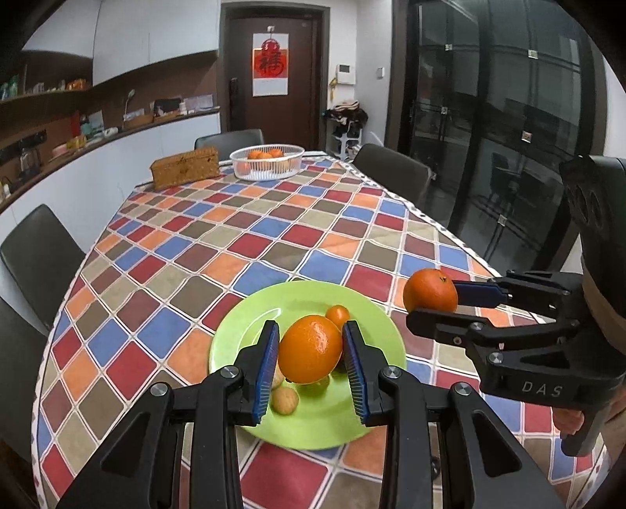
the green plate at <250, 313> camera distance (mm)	292
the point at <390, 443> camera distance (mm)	50
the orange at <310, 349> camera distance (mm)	112
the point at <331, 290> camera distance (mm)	324
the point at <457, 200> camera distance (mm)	1289
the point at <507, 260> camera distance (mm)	1017
